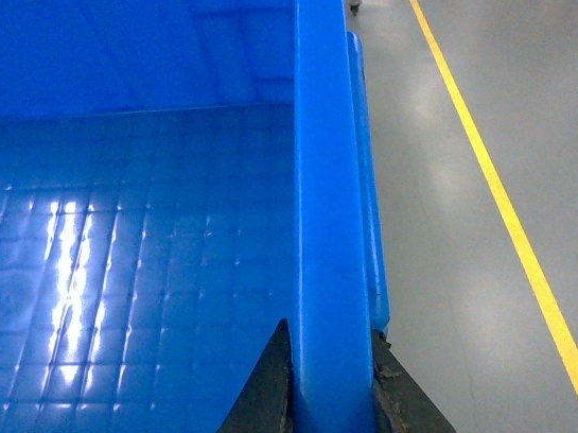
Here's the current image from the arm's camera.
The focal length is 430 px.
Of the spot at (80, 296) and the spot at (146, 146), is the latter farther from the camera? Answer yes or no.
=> yes
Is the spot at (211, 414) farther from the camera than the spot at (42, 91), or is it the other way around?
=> the spot at (42, 91)
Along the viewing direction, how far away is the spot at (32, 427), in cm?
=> about 23.4 cm
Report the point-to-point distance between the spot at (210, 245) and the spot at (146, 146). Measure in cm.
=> about 9.7 cm
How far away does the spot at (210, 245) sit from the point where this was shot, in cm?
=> about 27.9 cm
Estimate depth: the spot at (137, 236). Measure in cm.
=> about 28.7 cm
